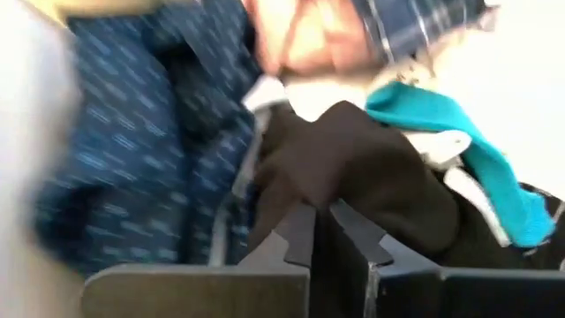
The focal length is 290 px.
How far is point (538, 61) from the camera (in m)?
0.254
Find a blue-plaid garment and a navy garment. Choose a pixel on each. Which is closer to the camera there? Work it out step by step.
Blue-plaid garment: at (407, 23), depth ~ 19.8 cm
Navy garment: at (136, 193), depth ~ 13.6 cm
Comparison: 13.6 < 19.8
Answer: navy garment
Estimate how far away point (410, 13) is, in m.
0.196
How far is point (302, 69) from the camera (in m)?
0.273
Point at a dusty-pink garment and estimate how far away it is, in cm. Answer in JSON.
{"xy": [311, 31], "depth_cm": 24.9}
